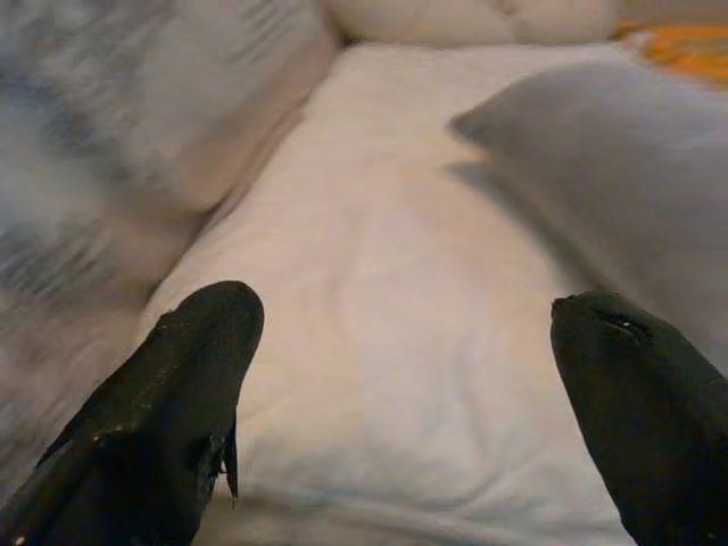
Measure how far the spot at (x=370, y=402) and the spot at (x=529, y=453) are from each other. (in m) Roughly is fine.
0.12m
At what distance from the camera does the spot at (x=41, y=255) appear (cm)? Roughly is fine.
31cm
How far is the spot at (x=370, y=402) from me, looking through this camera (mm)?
349mm
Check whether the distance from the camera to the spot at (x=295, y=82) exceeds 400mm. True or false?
True
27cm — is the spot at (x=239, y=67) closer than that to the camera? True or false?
False
